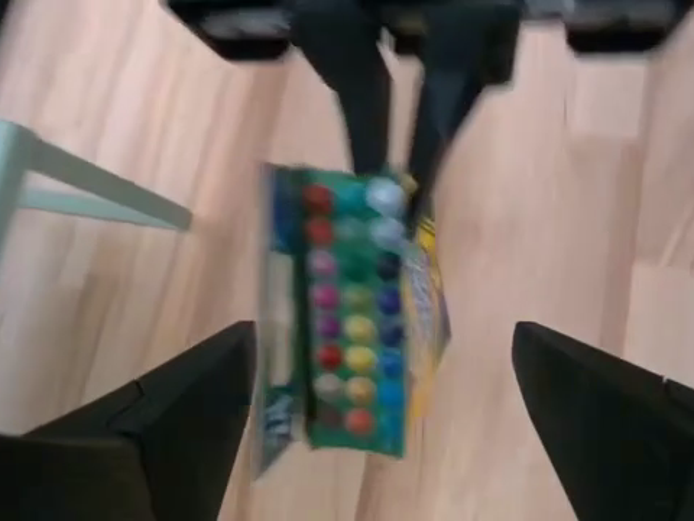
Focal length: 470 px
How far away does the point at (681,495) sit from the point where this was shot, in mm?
60 mm.
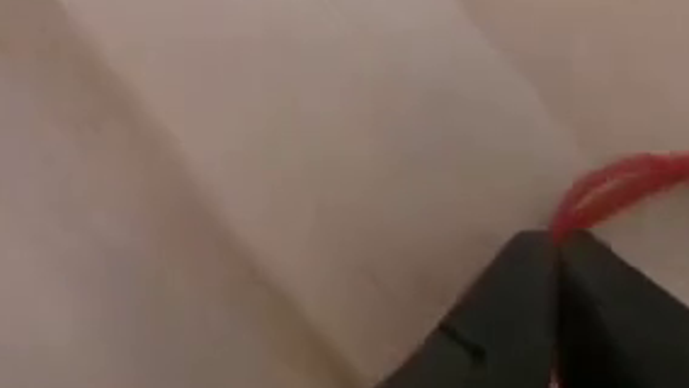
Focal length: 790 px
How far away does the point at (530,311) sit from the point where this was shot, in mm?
77 mm.
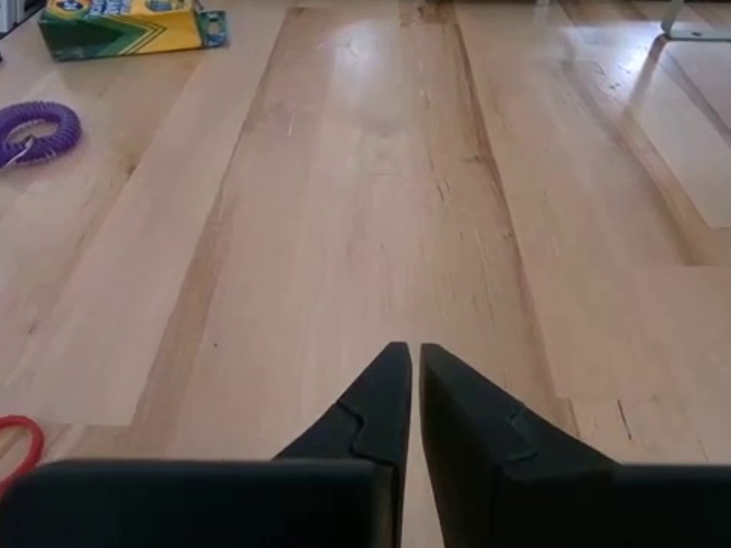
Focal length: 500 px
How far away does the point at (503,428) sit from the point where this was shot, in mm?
66 mm.
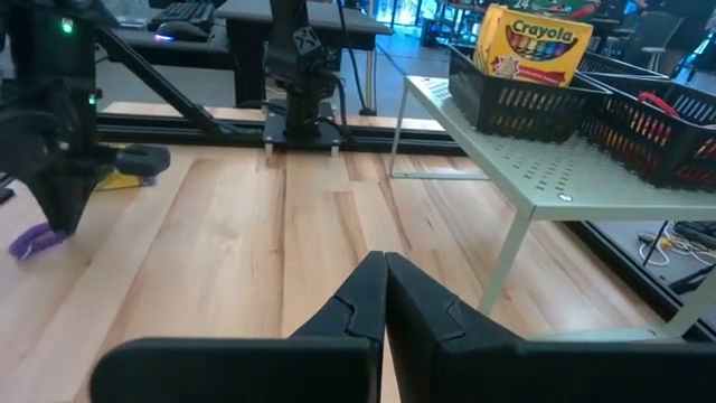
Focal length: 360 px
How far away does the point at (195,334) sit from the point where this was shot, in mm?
298 mm.
